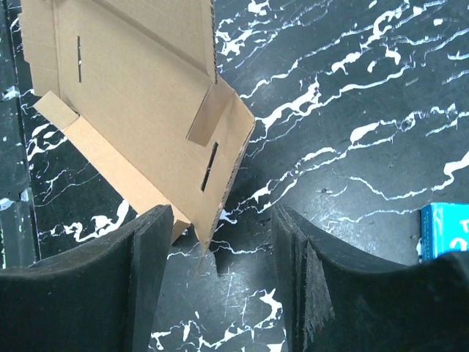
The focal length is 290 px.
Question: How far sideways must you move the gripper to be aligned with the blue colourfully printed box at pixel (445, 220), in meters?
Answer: Right 0.149 m

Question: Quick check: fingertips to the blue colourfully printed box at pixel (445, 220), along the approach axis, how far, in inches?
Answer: ~0.6 in

